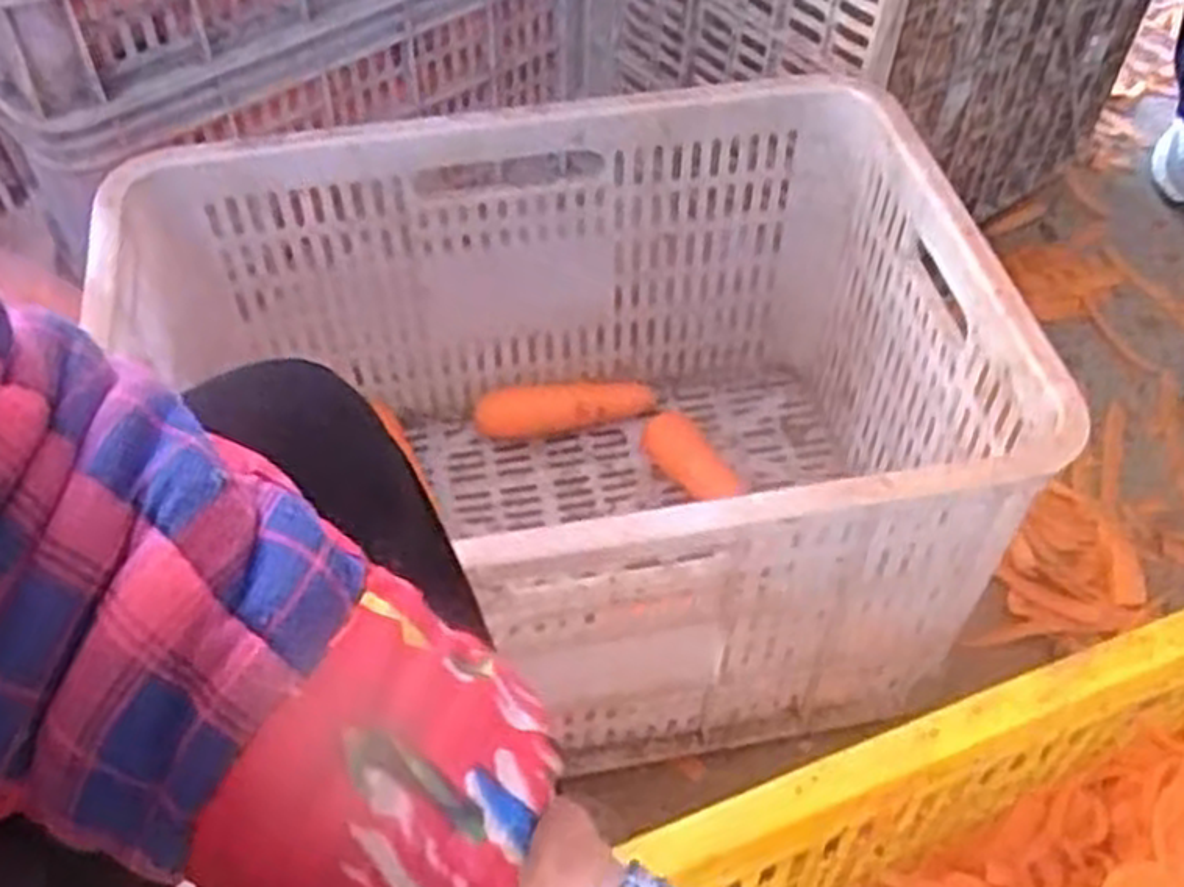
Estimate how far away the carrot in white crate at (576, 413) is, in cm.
94.9
